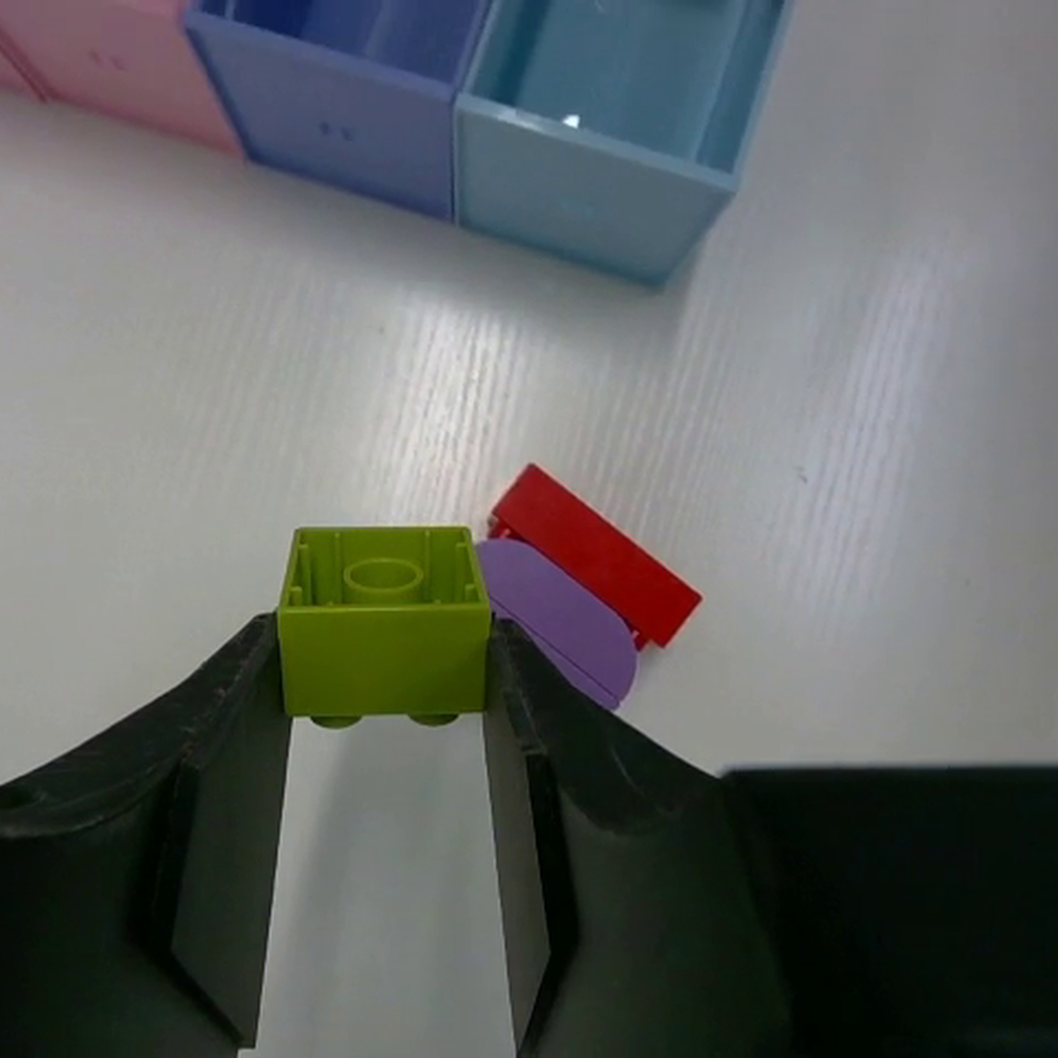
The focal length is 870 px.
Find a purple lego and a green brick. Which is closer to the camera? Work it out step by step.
Purple lego: pixel (567, 622), depth: about 24.7 cm
Green brick: pixel (382, 616), depth: about 12.6 cm
Comparison: 12.6 < 24.7
Closer: green brick
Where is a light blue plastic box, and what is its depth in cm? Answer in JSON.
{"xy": [607, 111], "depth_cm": 28.5}
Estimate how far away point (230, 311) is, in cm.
28.7
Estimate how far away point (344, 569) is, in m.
0.15
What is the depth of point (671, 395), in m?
0.28
